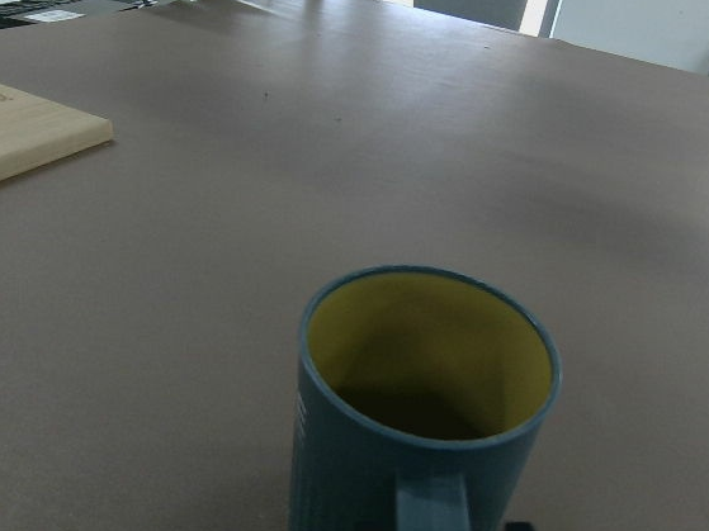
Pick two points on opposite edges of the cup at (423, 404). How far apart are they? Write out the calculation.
Real size ≈ 6.9 cm
Endpoints: (298, 397), (548, 411)
Size in pixels = √((548 - 298)² + (411 - 397)²) = 250 px
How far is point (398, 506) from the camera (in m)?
0.140
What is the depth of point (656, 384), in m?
0.332
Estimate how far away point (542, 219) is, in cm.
49.2
